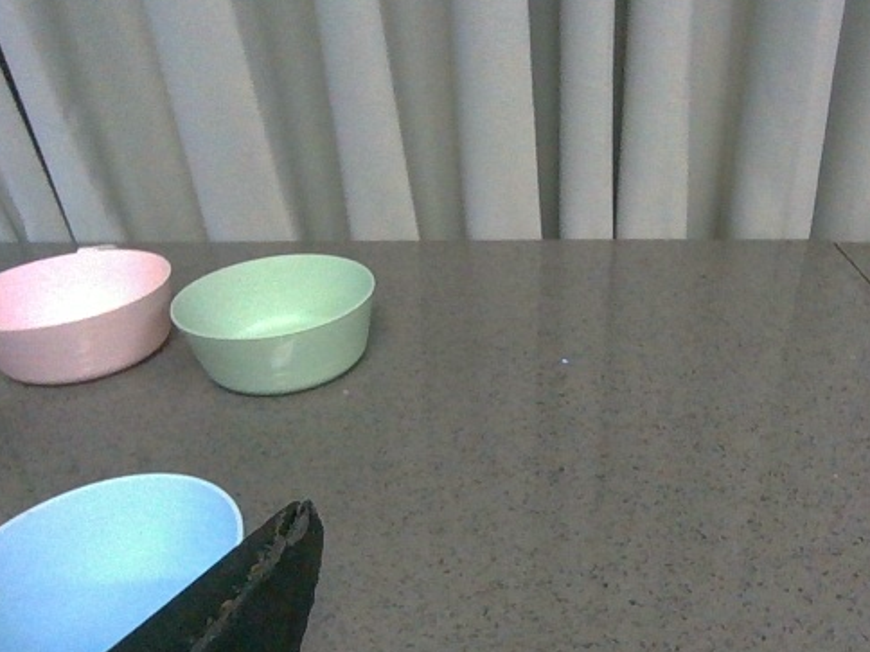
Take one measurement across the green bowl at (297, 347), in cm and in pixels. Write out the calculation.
Physical size: about 10.0 cm
Edges: (187, 338), (368, 312)
Size in the image = sqrt((368 - 187)^2 + (338 - 312)^2) = 183 px
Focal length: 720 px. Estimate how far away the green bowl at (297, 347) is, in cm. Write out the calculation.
Depth = focal length * physical size / size in the image = 720 * 10.0 / 183 = 39.3 cm
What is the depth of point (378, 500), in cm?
33.8
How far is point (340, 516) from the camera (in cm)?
32.9
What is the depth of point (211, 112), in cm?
58.5
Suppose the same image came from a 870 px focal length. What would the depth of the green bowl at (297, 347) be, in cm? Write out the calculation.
Depth = focal length * physical size / size in the image = 870 * 10.0 / 183 = 47.5 cm
